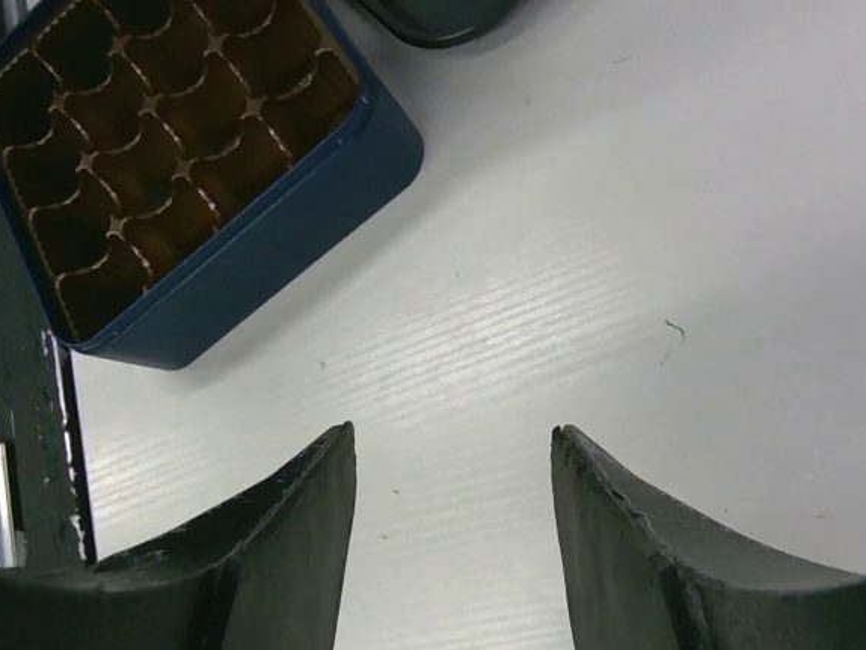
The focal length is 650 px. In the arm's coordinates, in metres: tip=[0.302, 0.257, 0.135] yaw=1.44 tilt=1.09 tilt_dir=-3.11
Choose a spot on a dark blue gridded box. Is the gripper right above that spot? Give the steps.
Dark blue gridded box: pixel (196, 139)
Going straight down, the gripper lands at: (546, 457)
Gap right in the image ≈ -0.158 m
Gap up in the image ≈ 0.151 m
Image right, in the arm's axes = (cos(yaw), sin(yaw)) = (cos(1.44), sin(1.44)) = (0.130, 0.991)
Image up, in the arm's axes = (-sin(yaw), cos(yaw)) = (-0.991, 0.130)
Move = gap right × image right + gap up × image up = -0.158 × (0.130, 0.991) + 0.151 × (-0.991, 0.130) = (-0.170, -0.137) m
Target = tip + move = (0.302, 0.257) + (-0.170, -0.137) = (0.132, 0.120) m
Distance to move = √((-0.170)² + (-0.137)²) = 0.218 m
Lined up (within 0.02 m)? 0.218 ≥ 0.02, so no
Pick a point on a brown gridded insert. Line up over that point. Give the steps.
Brown gridded insert: pixel (166, 98)
Going straight down, the gripper lands at: (546, 457)
Gap right in the image ≈ -0.167 m
Gap up in the image ≈ 0.168 m
Image right, in the arm's axes = (cos(yaw), sin(yaw)) = (cos(1.44), sin(1.44)) = (0.130, 0.991)
Image up, in the arm's axes = (-sin(yaw), cos(yaw)) = (-0.991, 0.130)
Move = gap right × image right + gap up × image up = -0.167 × (0.130, 0.991) + 0.168 × (-0.991, 0.130) = (-0.188, -0.144) m
Target = tip + move = (0.302, 0.257) + (-0.188, -0.144) = (0.114, 0.113) m
Distance to move = √((-0.188)² + (-0.144)²) = 0.237 m
Lined up to begin with (within 0.02 m)? 0.237 ≥ 0.02, so no
